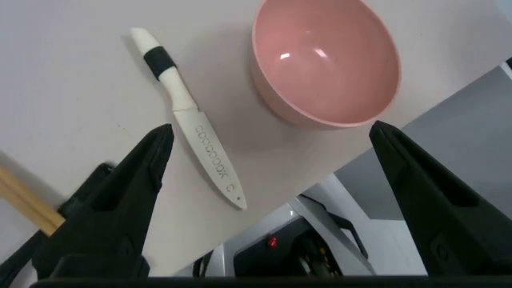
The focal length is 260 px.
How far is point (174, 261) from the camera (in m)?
0.23
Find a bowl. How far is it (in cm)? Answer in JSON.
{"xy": [325, 59], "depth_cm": 30.7}
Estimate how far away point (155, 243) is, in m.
0.23
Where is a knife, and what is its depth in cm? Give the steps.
Location: (192, 120)
Edges: (143, 29), (238, 206)
Apparent size = √((238 - 143)² + (206 - 29)²) = 201 px
Actual size ≈ 20.7 cm
Distance = focal length × actual size / apparent size = 260 × 20.7 / 201 = 26.8 cm
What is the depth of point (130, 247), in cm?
8.4
